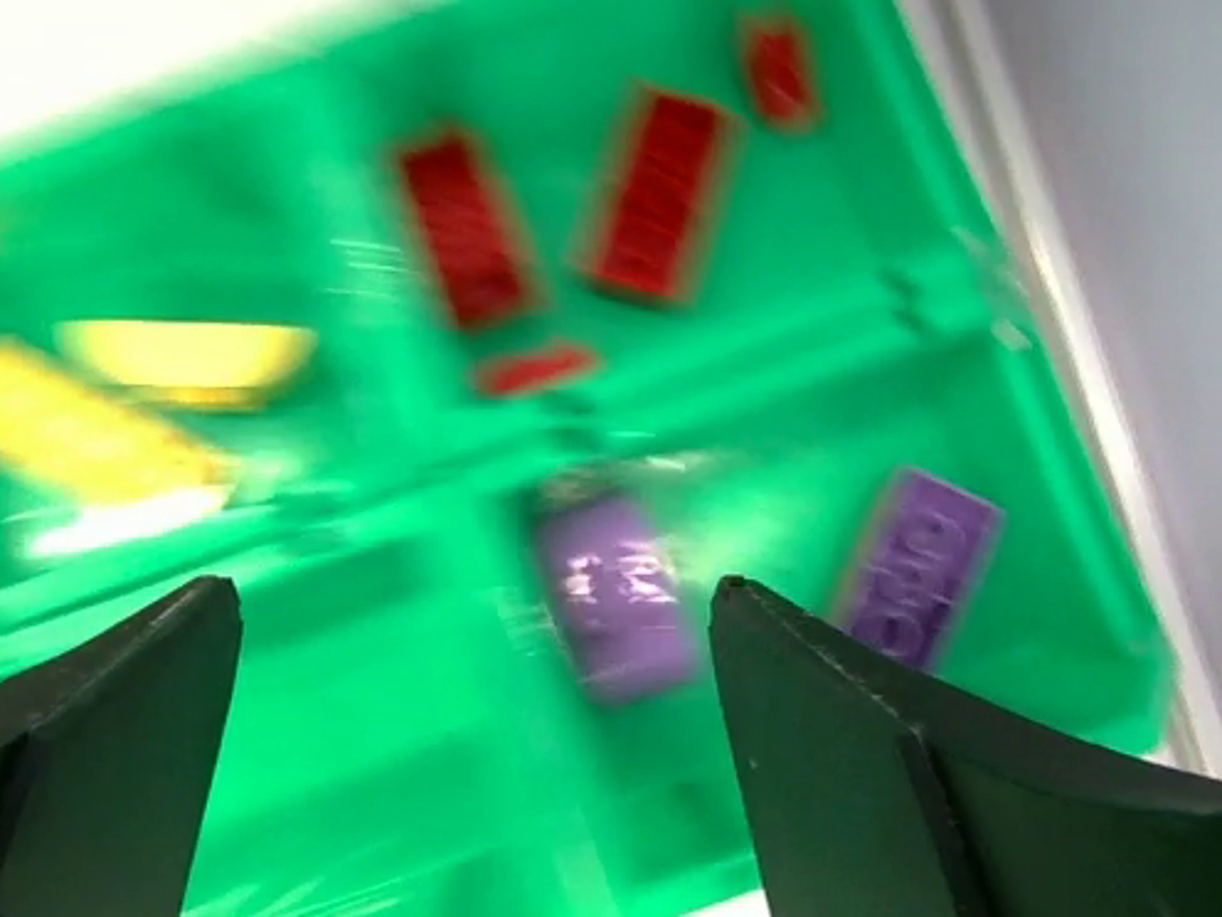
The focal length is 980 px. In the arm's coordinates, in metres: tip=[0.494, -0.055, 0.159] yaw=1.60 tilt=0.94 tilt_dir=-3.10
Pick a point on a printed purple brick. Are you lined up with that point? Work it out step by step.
Printed purple brick: pixel (925, 560)
Where the gripper would land if lowered vertically: (482, 583)
Offset right in the picture ≈ 0.128 m
Offset up in the picture ≈ 0.004 m
Picture right, in the arm's axes = (cos(yaw), sin(yaw)) = (cos(1.60), sin(1.60)) = (-0.029, 1.000)
Picture up, in the arm's axes = (-sin(yaw), cos(yaw)) = (-1.000, -0.029)
Move = offset right × picture right + offset up × picture up = 0.128 × (-0.029, 1.000) + 0.004 × (-1.000, -0.029) = (-0.008, 0.128) m
Target = tip + move = (0.494, -0.055) + (-0.008, 0.128) = (0.486, 0.073) m
Length of the move = √((-0.008)² + 0.128²) = 0.128 m
Lined up (within 0.02 m)? 0.128 ≥ 0.02, so no
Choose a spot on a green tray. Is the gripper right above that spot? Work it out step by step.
Green tray: pixel (437, 824)
Where the gripper would land if lowered vertically: (482, 583)
Offset right in the picture ≈ -0.016 m
Offset up in the picture ≈ -0.077 m
Picture right, in the arm's axes = (cos(yaw), sin(yaw)) = (cos(1.60), sin(1.60)) = (-0.029, 1.000)
Picture up, in the arm's axes = (-sin(yaw), cos(yaw)) = (-1.000, -0.029)
Move = offset right × picture right + offset up × picture up = -0.016 × (-0.029, 1.000) + (-0.077) × (-1.000, -0.029) = (0.077, -0.014) m
Target = tip + move = (0.494, -0.055) + (0.077, -0.014) = (0.571, -0.069) m
Length of the move = √(0.077² + (-0.014)²) = 0.078 m
Lined up (within 0.02 m)? 0.078 ≥ 0.02, so no
